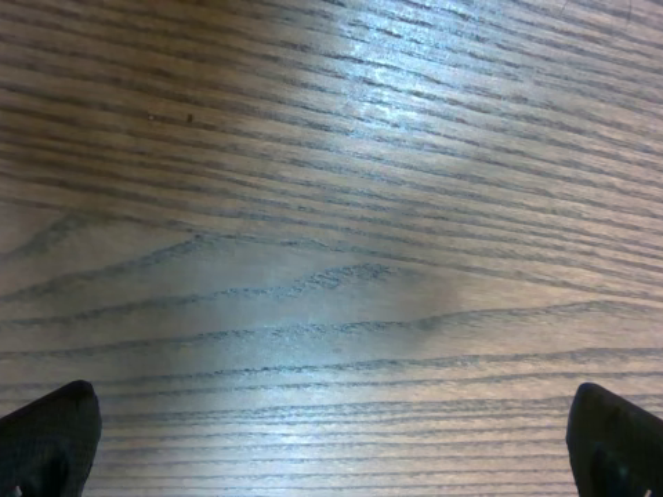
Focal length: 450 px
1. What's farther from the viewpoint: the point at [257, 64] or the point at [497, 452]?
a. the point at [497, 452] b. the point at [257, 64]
a. the point at [497, 452]
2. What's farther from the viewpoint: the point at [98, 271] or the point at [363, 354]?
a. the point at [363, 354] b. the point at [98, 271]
a. the point at [363, 354]
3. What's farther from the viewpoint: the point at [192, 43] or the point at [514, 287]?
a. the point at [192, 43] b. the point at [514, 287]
b. the point at [514, 287]
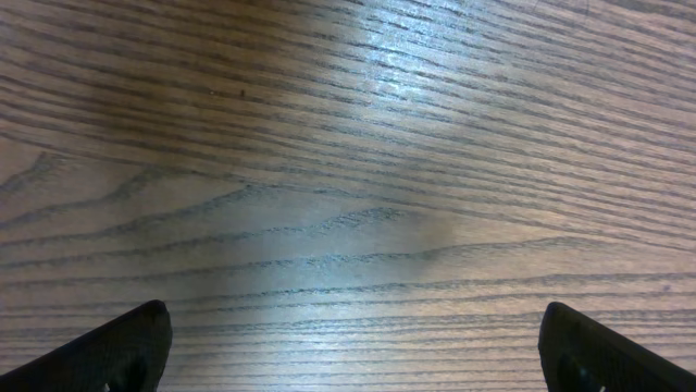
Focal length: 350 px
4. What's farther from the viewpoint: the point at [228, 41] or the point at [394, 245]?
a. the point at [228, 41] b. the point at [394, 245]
b. the point at [394, 245]
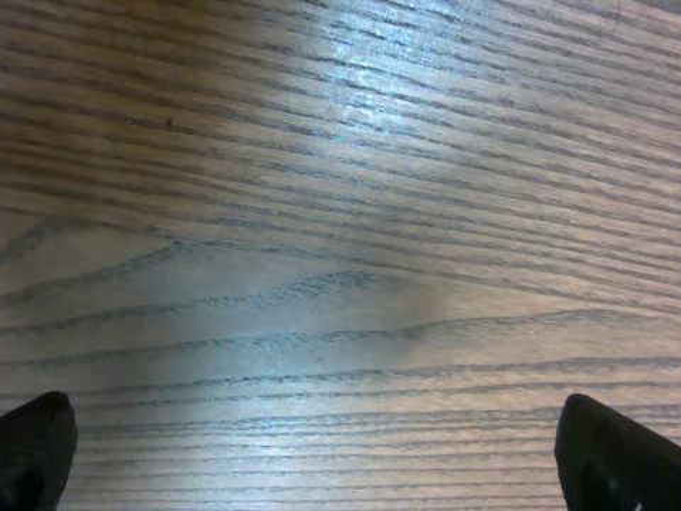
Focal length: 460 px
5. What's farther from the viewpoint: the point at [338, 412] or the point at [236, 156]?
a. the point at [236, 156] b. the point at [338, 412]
b. the point at [338, 412]
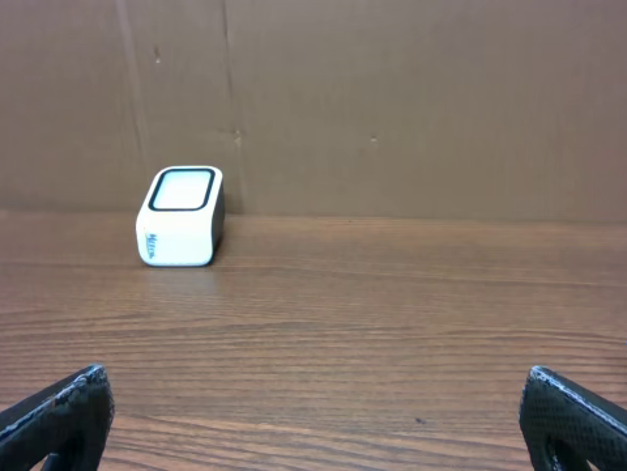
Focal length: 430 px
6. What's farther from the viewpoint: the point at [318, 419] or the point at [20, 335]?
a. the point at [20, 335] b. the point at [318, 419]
a. the point at [20, 335]
